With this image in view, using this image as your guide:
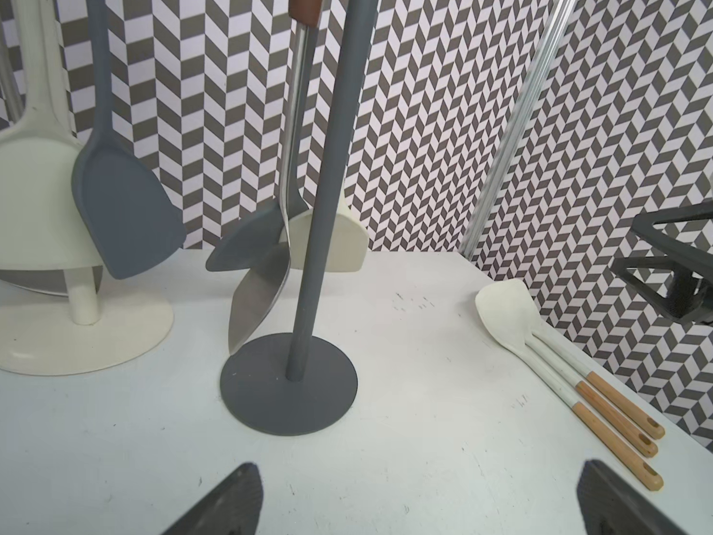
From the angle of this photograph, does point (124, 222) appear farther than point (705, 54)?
No

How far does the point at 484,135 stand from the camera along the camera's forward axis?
29.19 inches

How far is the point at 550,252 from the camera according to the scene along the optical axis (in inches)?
27.60

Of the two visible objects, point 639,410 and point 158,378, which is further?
point 639,410

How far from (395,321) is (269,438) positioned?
26.2cm

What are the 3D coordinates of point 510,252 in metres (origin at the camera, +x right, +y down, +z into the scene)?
(0.402, -0.037, 0.792)

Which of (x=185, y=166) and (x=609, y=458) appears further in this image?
(x=185, y=166)

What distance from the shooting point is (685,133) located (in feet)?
1.621

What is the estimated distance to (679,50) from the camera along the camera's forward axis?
502 mm

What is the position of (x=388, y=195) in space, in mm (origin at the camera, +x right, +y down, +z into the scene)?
(75, -142, 695)

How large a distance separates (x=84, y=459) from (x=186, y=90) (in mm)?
407

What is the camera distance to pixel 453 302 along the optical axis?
2.005 feet

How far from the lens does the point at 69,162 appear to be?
28.3 cm

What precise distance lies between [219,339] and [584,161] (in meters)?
0.749

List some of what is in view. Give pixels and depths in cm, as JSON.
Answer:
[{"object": "spatulas", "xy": [507, 310], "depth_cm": 57.9}]

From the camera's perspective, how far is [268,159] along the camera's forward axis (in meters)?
0.555

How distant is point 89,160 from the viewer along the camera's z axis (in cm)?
27.8

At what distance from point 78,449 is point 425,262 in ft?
2.051
